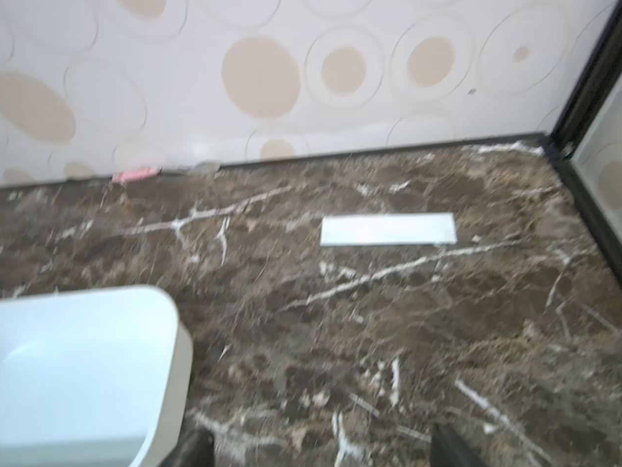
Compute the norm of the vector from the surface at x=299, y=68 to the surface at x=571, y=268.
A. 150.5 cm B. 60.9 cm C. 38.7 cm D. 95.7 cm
C
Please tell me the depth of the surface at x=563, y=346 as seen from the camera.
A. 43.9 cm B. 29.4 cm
B
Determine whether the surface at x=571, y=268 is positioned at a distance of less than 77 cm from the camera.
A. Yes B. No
A
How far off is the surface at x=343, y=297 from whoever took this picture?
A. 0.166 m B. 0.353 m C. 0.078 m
B
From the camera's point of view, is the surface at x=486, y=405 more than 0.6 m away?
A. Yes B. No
B
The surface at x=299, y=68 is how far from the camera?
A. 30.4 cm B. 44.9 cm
B
